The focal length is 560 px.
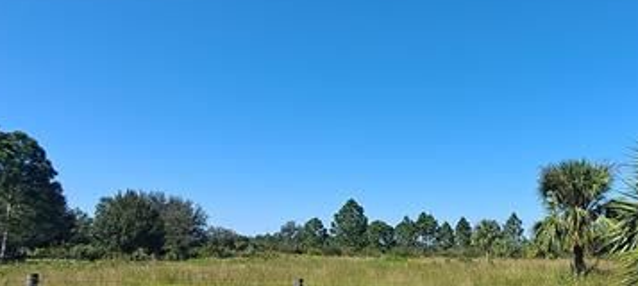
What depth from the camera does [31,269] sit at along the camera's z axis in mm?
23973

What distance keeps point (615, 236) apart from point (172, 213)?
54014 mm

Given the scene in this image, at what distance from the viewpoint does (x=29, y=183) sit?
55.6m

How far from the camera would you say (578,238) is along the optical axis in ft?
58.3

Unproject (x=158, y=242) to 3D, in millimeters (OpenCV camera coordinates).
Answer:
(-12450, 8339, 49254)

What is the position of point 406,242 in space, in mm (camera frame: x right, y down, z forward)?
(10877, 11810, 64607)

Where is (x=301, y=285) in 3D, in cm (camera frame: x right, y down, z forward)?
(-10, 127, 503)

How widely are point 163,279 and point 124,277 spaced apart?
1453 mm

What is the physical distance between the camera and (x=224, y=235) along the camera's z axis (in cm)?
6205

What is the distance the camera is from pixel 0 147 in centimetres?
5338

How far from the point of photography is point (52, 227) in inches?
2239

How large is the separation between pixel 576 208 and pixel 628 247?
49.2 feet

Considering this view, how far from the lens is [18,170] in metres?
54.3

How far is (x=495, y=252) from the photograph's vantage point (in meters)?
39.2

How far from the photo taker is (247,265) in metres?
24.4
